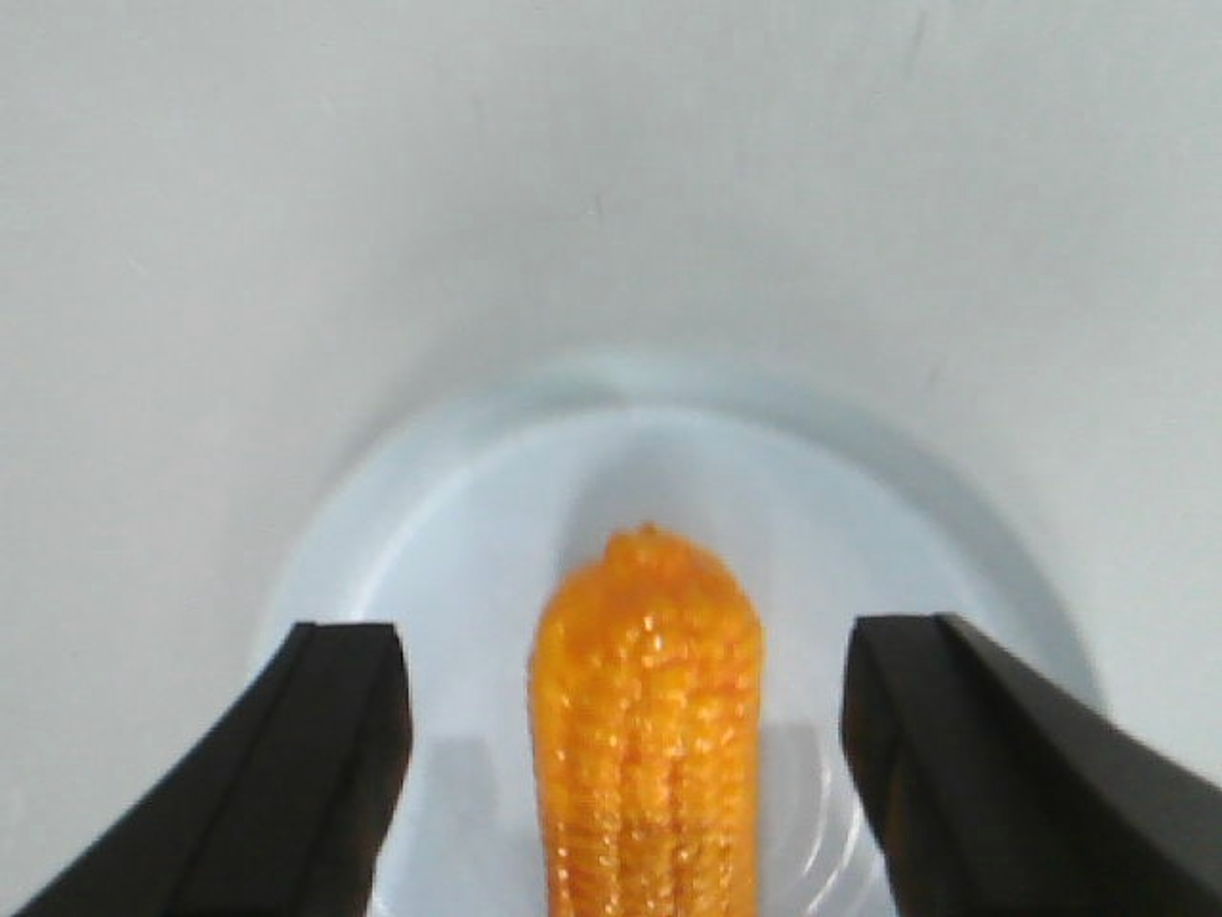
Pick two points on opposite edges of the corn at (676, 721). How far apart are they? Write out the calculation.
Physical size ~ 4.2 cm
Edges: (531, 721), (757, 721)
Size in pixels = 757 - 531 = 226 px
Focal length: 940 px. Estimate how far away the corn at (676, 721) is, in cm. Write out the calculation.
Depth = focal length * physical size / size in pixels = 940 * 4.2 / 226 = 17.5 cm
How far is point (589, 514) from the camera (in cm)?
20.3
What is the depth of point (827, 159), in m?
0.18
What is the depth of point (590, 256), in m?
0.20
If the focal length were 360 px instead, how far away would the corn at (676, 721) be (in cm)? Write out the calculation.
Depth = focal length * physical size / size in pixels = 360 * 4.2 / 226 = 6.7 cm
